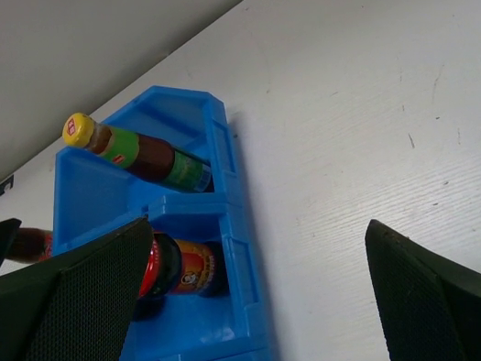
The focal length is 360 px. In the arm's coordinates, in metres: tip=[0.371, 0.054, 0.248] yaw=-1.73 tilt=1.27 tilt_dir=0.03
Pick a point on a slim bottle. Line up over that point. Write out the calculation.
Slim bottle: at (147, 157)
Where the gripper would land: (397, 273)
Error right in the image ≈ -0.220 m
Error up in the image ≈ 0.122 m
Image right, in the arm's axes = (cos(yaw), sin(yaw)) = (cos(-1.73), sin(-1.73)) = (-0.159, -0.987)
Image up, in the arm's axes = (-sin(yaw), cos(yaw)) = (0.987, -0.159)
Move = error right × image right + error up × image up = -0.220 × (-0.159, -0.987) + 0.122 × (0.987, -0.159) = (0.155, 0.198) m
Goal = tip + move = (0.371, 0.054) + (0.155, 0.198) = (0.526, 0.252) m
Length of the move = √(0.155² + 0.198²) = 0.251 m
Lined up before the move (within 0.02 m)? 0.251 ≥ 0.02, so no
